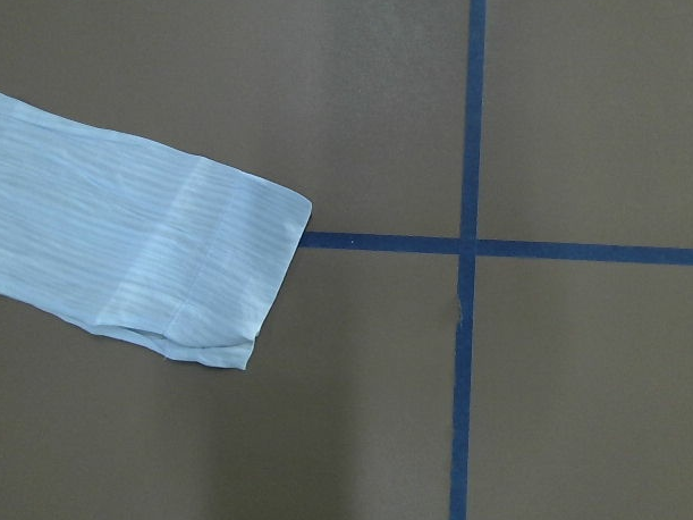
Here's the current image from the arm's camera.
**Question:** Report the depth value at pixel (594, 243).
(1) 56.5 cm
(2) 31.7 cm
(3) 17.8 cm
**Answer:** 2

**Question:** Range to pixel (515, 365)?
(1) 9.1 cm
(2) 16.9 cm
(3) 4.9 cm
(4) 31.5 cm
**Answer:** 4

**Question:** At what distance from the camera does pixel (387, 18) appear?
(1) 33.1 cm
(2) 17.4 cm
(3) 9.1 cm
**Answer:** 1

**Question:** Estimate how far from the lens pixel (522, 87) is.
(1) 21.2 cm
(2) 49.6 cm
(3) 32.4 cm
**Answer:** 3

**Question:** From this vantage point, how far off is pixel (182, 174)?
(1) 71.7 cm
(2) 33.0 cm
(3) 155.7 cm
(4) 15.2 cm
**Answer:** 2

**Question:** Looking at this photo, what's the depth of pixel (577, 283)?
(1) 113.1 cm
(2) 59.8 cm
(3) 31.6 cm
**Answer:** 3

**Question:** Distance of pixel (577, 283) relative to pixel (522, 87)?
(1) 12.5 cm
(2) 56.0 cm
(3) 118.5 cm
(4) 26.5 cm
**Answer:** 1

